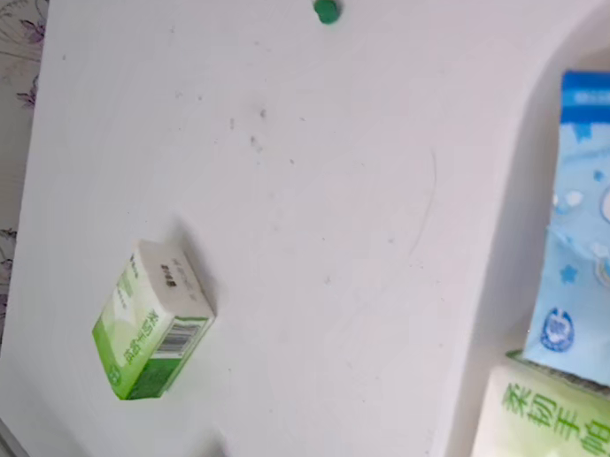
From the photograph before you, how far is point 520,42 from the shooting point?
8.64 inches

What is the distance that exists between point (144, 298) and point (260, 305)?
2.68 inches

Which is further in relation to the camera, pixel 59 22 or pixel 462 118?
pixel 59 22

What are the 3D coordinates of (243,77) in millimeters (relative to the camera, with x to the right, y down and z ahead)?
(-28, -75, 352)

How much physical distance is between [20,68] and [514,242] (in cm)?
55.9

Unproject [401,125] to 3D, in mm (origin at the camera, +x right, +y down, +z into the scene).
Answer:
(43, -42, 264)

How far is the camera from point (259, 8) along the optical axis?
13.54 inches

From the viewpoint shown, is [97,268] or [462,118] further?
[97,268]

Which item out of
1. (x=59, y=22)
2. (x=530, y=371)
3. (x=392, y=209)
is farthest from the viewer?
(x=59, y=22)

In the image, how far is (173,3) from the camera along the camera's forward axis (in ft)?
1.344

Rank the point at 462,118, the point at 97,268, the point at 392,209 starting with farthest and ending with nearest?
1. the point at 97,268
2. the point at 392,209
3. the point at 462,118

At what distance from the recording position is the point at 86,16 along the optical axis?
498 mm

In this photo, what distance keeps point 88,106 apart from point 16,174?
0.175 meters

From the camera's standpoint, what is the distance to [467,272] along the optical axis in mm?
233

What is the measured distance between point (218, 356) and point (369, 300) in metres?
0.120

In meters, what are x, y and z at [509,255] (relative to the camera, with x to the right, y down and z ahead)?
(0.054, 0.006, 0.150)

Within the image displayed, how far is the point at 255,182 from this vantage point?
34.0 cm

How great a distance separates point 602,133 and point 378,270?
151 millimetres

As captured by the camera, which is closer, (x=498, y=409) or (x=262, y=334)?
(x=498, y=409)

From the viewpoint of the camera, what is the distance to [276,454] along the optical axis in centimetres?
31.8

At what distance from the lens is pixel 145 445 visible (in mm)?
417

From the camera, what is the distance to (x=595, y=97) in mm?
130

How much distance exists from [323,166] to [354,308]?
2.62 inches
